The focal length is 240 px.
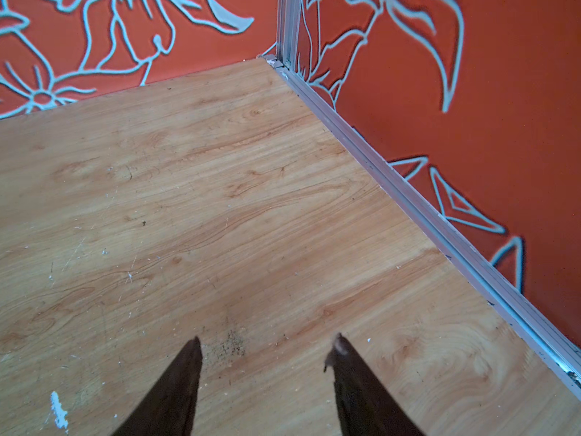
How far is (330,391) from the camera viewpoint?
8.06 inches

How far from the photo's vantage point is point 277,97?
413 millimetres

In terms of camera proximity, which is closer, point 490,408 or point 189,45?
point 490,408

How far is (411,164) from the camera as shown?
1.247ft

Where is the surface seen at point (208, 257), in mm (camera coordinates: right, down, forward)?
(-87, 39, 252)

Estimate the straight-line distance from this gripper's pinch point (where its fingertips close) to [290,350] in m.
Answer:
0.136

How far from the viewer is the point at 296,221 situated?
0.286 m

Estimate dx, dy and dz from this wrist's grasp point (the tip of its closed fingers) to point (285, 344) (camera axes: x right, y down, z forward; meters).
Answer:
(0.005, 0.056, 0.123)

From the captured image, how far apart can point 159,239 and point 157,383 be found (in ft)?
0.713

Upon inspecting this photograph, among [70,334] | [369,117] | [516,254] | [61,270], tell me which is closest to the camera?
[70,334]

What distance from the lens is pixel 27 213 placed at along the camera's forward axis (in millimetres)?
258

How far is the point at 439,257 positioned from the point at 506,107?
0.155 metres

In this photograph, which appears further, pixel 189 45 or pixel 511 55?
pixel 189 45

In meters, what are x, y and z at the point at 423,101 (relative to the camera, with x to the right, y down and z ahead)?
(0.171, -0.142, 0.332)

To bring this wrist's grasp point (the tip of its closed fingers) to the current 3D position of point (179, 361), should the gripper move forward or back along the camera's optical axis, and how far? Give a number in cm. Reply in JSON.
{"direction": "back", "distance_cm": 1.8}

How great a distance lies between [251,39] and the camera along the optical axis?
482 millimetres

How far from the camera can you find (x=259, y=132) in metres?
0.364

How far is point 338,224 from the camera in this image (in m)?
0.290

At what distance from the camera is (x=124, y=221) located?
26.4cm

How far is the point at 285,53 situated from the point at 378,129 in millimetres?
273

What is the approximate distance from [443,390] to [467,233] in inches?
8.12

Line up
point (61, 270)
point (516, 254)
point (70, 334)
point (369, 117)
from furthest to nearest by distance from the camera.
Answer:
1. point (369, 117)
2. point (516, 254)
3. point (61, 270)
4. point (70, 334)

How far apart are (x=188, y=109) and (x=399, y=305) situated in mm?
387

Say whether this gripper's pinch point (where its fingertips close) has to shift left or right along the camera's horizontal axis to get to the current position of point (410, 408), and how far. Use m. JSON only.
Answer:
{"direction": "right", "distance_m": 0.103}

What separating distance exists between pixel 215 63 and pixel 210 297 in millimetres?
446

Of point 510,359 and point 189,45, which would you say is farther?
point 189,45

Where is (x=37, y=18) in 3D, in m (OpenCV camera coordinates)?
(-0.361, -0.268, 0.307)
